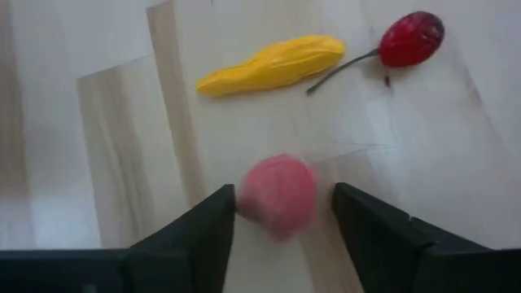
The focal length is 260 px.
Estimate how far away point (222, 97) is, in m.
0.118
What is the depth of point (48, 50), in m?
0.132
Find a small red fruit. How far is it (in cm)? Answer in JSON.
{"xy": [411, 41], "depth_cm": 9.7}
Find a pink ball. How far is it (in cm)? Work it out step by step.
Location: (278, 194)
Edge pixels: (248, 171), (312, 217)
Size in pixels = √((312 - 248)² + (217 - 171)²) = 79 px
Physical size ≈ 3.0 cm
Distance from the camera = focal length · physical size / size in pixels = 260 · 3.0 / 79 = 9.9 cm
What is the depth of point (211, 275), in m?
0.072
